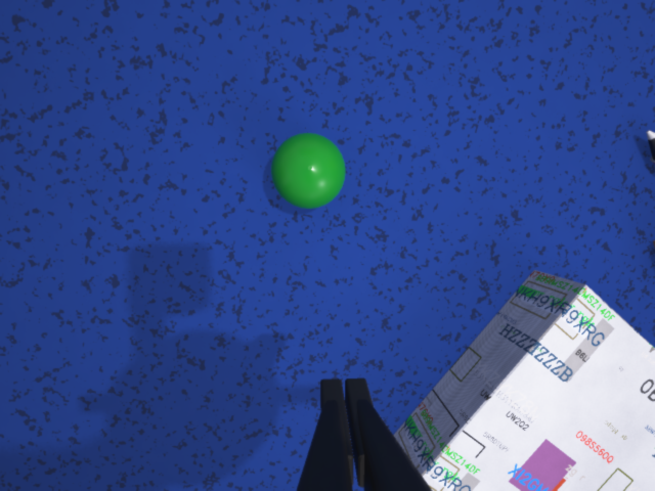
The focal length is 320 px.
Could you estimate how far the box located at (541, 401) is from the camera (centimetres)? 19.5 centimetres
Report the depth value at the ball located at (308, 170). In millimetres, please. 163 millimetres
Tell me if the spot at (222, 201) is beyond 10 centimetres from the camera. yes
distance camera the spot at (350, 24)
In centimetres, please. 19.6 centimetres
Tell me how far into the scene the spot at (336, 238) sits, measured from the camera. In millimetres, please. 213 millimetres
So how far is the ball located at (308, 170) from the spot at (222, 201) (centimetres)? 7.0 centimetres
